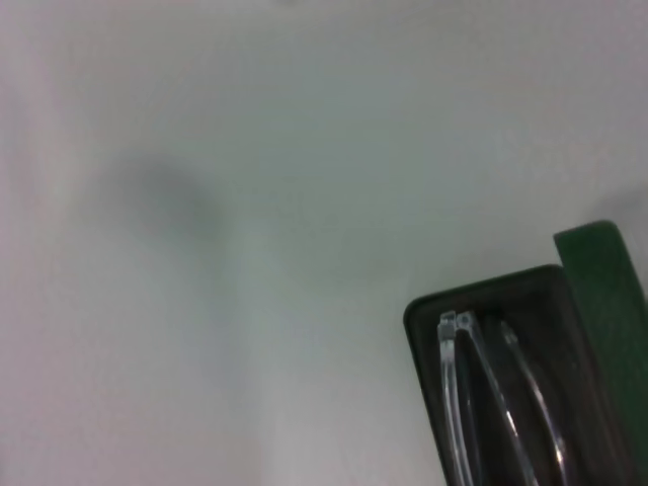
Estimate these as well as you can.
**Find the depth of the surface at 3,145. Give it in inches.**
11.4 in

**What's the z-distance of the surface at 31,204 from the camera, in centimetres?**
27.9 cm

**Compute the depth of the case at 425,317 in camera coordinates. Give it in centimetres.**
23.3 cm

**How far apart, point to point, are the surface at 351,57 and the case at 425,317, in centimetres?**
12.1 cm

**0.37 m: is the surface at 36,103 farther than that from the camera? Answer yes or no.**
no

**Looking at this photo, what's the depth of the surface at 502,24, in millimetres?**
262 mm

